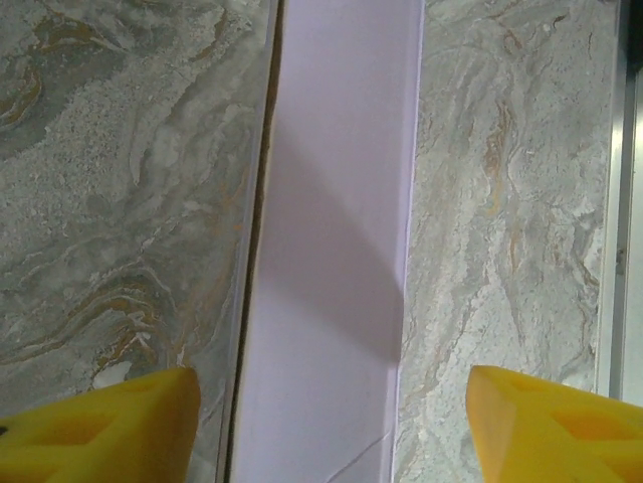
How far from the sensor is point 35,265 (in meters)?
0.212

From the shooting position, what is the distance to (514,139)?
0.857ft

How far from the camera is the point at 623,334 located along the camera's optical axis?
0.854 ft

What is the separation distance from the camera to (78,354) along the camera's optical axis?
21.1cm

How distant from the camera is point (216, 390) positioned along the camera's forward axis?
219 millimetres

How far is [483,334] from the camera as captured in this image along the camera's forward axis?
245 millimetres

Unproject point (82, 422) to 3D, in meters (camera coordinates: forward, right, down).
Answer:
(0.071, -0.044, 0.033)

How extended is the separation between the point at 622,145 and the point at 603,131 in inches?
0.68

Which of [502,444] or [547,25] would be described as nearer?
[502,444]

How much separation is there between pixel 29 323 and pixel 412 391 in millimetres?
217

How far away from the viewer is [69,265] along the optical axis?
21.4 cm

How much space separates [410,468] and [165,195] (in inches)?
8.42

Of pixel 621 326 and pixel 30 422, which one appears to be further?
pixel 621 326

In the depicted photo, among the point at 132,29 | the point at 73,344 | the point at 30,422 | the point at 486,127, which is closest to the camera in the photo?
the point at 30,422

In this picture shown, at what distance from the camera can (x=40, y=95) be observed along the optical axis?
8.67 inches

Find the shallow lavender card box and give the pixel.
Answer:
(337, 202)

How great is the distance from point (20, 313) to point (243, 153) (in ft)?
0.486

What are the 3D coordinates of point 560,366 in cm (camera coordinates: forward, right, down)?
(25.1, 15.0, 8.0)
